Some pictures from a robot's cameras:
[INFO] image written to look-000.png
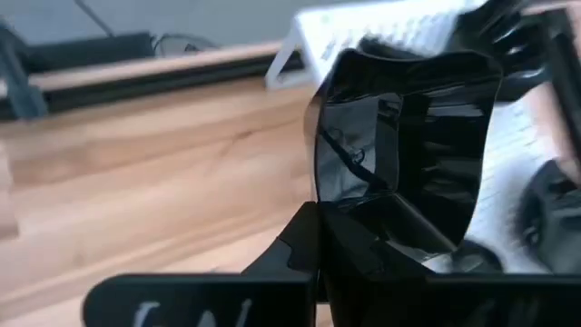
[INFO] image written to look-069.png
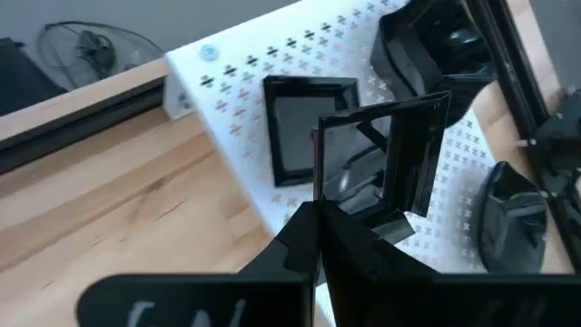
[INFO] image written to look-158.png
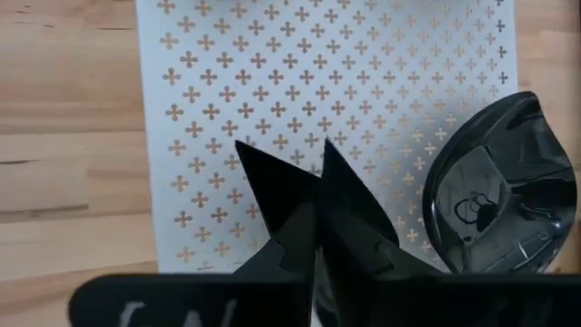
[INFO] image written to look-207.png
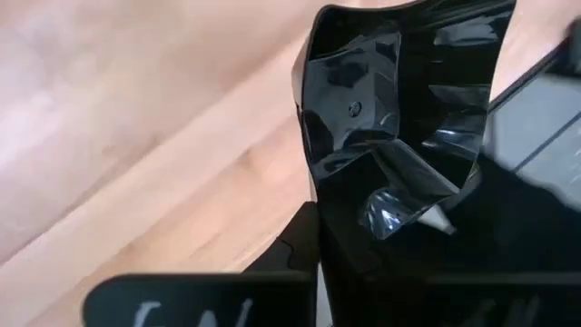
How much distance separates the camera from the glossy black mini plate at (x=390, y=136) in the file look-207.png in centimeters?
13.3 centimeters
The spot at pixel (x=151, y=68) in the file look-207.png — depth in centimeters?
18.1 centimeters
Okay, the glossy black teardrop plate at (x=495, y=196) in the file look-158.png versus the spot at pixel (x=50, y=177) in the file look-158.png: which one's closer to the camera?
the glossy black teardrop plate at (x=495, y=196) in the file look-158.png
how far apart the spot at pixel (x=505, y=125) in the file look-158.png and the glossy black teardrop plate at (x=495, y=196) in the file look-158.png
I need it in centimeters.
3.5 centimeters
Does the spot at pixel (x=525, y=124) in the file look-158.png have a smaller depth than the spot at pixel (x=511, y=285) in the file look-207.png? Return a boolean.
false
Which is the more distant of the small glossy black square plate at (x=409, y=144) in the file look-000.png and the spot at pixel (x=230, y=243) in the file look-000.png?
the spot at pixel (x=230, y=243) in the file look-000.png
